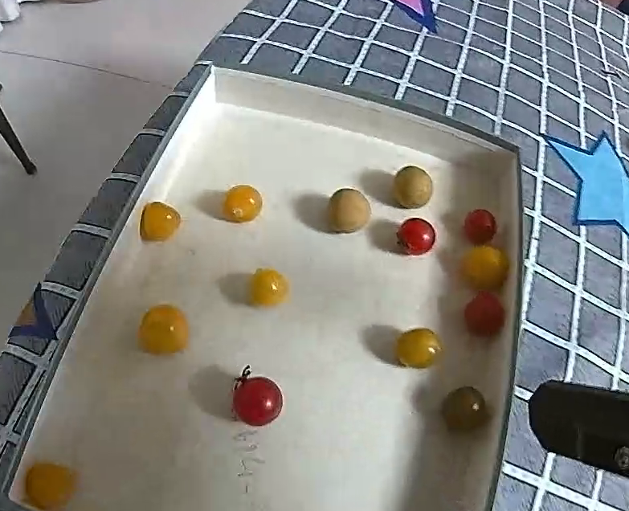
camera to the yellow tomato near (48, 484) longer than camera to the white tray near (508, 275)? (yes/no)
no
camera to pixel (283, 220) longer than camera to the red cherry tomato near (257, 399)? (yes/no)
yes
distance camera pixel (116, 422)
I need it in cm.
I'd estimate 21.7 cm.
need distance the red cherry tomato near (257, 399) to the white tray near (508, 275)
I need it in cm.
Straight line: 15.6 cm.
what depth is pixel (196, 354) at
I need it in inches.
Looks like 9.4 in.
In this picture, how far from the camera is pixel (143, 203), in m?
The camera is 0.261 m from pixel (143, 203).
